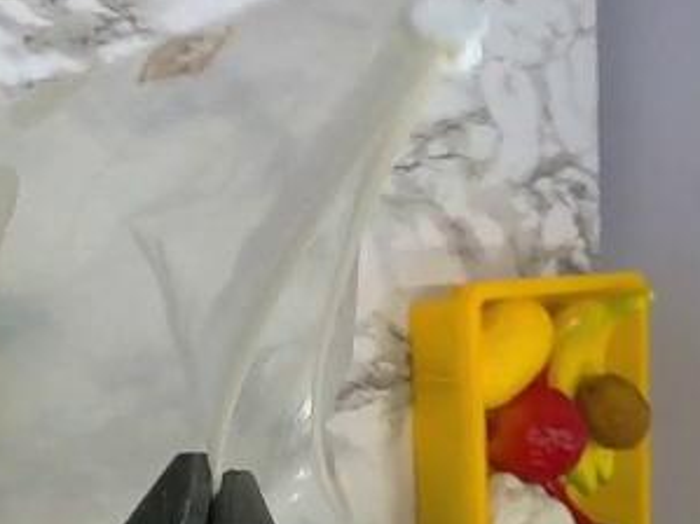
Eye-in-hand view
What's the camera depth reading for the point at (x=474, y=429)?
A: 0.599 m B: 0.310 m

A

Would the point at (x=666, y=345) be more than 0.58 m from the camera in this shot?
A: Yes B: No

A

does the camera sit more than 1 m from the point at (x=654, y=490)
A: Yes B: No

B

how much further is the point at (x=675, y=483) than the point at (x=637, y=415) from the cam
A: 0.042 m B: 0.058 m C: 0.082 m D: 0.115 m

D

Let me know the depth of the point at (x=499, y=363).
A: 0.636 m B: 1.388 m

A

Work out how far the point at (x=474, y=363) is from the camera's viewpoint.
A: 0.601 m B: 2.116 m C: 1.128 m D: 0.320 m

A

